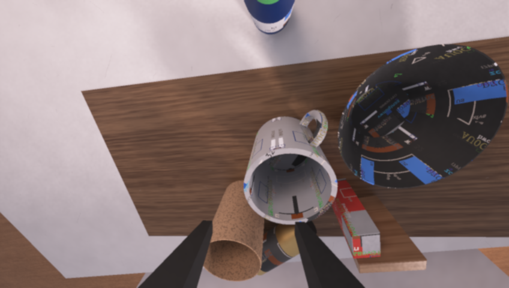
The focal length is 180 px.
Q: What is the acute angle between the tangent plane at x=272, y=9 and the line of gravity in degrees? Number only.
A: 25
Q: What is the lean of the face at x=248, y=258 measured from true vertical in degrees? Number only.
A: 0
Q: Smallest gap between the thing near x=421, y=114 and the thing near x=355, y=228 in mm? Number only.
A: 35
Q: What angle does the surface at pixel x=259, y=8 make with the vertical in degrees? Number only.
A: 25
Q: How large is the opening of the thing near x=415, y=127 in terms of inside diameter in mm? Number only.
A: 139
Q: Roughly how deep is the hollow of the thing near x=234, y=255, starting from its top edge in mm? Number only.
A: 109
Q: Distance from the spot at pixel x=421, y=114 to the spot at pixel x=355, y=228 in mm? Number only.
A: 156
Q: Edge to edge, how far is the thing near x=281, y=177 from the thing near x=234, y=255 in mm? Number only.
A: 39
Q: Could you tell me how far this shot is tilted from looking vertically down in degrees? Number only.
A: 24
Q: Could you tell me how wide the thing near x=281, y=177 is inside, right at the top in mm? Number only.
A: 76
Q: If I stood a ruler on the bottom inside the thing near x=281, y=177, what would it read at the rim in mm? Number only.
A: 102
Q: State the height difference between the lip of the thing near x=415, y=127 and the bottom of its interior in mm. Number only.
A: 64
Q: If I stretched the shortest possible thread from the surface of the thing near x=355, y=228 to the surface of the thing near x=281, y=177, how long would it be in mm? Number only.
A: 48
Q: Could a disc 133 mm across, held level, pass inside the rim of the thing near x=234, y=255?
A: No.
